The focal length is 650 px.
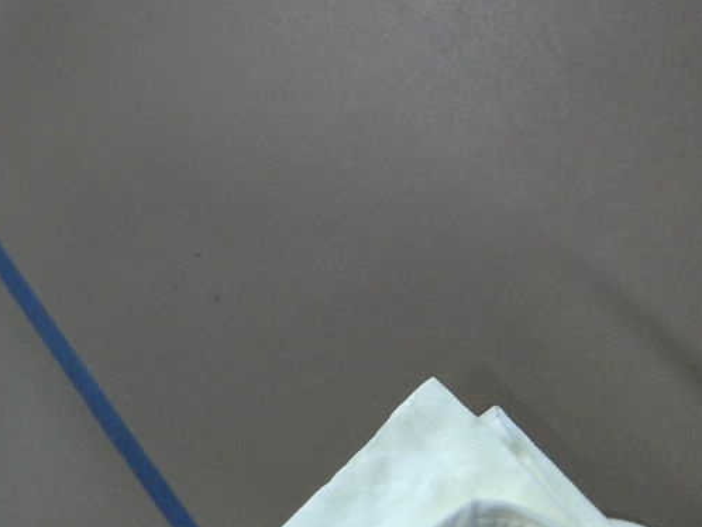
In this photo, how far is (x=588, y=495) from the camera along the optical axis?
0.741 feet

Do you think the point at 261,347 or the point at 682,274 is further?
the point at 261,347

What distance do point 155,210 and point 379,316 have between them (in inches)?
4.40

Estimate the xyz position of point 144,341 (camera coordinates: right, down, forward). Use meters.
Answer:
(-0.090, 0.034, 0.281)

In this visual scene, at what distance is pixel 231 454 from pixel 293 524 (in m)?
0.04

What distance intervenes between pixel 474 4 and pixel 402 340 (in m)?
0.13

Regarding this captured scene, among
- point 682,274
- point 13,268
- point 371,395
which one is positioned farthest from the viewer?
point 13,268

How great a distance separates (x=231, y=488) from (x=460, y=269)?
127mm

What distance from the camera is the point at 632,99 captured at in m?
0.24

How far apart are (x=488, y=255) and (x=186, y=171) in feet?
0.44

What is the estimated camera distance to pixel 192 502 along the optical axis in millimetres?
266

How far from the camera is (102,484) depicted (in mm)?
279

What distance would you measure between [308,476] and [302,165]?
12.5 centimetres

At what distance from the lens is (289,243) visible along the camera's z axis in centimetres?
26.7

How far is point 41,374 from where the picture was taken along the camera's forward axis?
29.3 cm

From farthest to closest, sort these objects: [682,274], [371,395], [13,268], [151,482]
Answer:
[13,268] > [151,482] > [371,395] > [682,274]

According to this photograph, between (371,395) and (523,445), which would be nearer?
(523,445)

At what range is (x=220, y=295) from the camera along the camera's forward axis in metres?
0.27

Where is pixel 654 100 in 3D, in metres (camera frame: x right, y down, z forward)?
(0.107, -0.057, 0.234)

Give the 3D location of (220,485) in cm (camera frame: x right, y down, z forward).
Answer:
(-5.3, 9.1, 26.4)

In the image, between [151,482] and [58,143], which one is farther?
[58,143]

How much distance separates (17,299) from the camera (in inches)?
11.87

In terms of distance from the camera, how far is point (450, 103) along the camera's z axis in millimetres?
254
